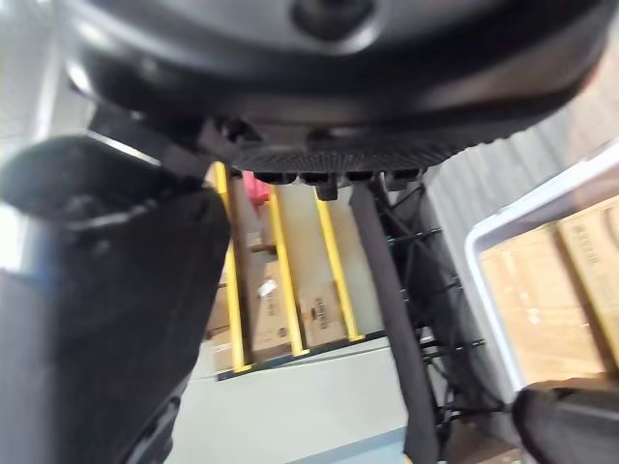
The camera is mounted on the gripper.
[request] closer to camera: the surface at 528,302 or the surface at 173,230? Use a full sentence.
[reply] The nearer to the camera, of the surface at 528,302 and the surface at 173,230, is the surface at 173,230.
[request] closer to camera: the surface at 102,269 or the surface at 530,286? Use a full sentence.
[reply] The nearer to the camera, of the surface at 102,269 and the surface at 530,286, is the surface at 102,269.
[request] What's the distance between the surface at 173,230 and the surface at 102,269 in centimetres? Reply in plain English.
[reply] Straight-line distance, the surface at 173,230 to the surface at 102,269: 1.4 centimetres.
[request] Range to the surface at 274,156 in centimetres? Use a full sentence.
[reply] Judging by eye, the surface at 274,156 is 7.0 centimetres from the camera.
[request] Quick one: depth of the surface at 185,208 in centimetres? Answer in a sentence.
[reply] The camera's distance to the surface at 185,208 comes out to 6.3 centimetres.
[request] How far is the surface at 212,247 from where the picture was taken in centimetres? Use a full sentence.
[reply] The camera sees the surface at 212,247 at a depth of 7.3 centimetres.
